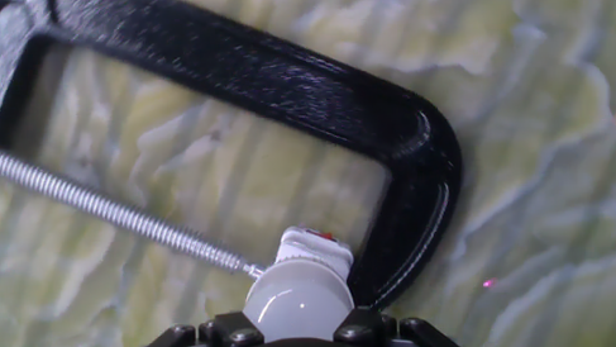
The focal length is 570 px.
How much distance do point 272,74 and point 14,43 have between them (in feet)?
0.49

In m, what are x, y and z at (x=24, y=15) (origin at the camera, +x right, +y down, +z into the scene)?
(-0.163, -0.091, 0.329)

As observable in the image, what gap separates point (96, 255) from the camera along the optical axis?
1.151 ft

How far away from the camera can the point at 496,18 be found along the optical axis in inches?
12.88

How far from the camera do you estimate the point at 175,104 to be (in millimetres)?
341

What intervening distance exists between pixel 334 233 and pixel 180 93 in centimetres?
12.5

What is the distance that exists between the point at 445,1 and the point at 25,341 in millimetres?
325

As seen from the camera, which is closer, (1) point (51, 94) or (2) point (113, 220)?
(2) point (113, 220)

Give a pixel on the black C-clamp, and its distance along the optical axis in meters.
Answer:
(243, 58), 0.324 meters

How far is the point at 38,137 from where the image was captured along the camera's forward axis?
0.35 metres

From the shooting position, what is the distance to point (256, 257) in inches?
13.59

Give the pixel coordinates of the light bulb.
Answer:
[300, 289]

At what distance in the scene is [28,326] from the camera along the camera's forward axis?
35.6 centimetres

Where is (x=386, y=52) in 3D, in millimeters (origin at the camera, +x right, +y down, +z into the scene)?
(46, -71, 332)

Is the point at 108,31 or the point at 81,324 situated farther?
the point at 81,324

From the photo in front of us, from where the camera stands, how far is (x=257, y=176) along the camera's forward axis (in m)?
0.34

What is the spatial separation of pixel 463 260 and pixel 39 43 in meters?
0.28

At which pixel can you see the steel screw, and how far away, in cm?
[91, 196], 32.4 cm

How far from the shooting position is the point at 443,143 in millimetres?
321
